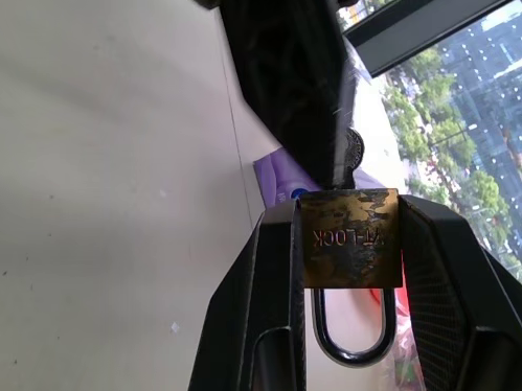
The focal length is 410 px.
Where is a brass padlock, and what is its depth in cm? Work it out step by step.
Location: (349, 242)
Endpoints: (349, 189), (351, 287)
Apparent span = √((351 − 349)² + (287 − 189)²) = 98 px
True span ≈ 2.3 cm
Distance = focal length × true span / apparent span = 410 × 2.3 / 98 = 9.6 cm
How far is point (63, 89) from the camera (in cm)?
25.1
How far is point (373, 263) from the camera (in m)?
0.095
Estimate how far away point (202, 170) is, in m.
0.335
